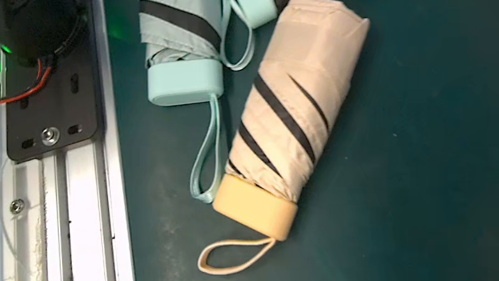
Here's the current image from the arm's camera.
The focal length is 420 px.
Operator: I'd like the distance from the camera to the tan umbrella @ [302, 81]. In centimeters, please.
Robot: About 28.5 centimeters.
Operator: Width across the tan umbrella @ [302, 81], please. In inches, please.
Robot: Approximately 2.3 inches.
